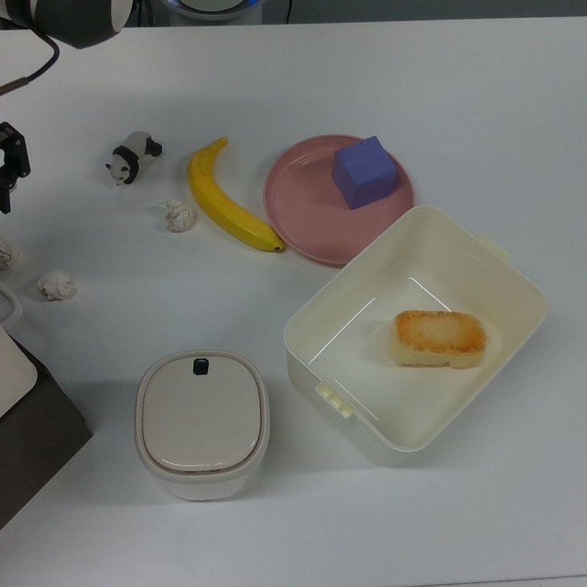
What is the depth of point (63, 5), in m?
0.580
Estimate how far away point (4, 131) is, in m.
0.725
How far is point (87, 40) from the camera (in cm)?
61.3
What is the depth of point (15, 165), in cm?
75.6
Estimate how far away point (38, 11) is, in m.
0.591
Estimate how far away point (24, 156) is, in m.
0.750
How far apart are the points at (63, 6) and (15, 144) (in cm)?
18.9
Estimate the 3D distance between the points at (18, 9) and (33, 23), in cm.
1.8
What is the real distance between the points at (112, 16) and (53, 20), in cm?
4.7
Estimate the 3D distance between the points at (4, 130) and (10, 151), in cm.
2.0
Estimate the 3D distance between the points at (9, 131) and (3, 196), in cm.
7.9
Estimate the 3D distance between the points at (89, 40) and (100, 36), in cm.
1.0
